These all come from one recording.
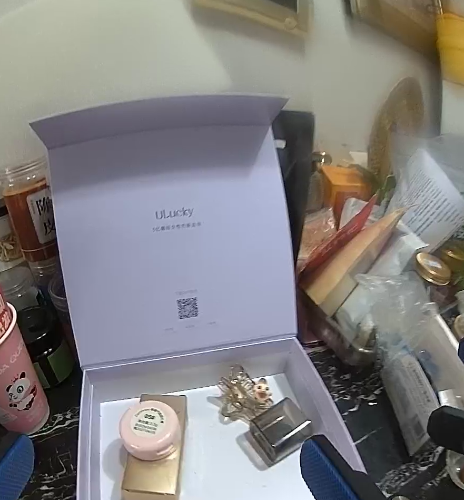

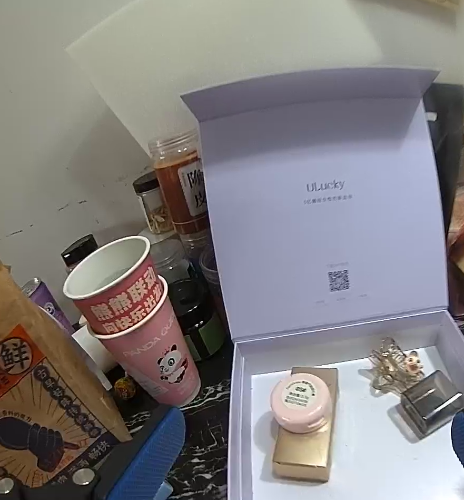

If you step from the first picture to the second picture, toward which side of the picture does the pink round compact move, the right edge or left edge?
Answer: right edge
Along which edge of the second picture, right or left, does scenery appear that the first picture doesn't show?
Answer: left
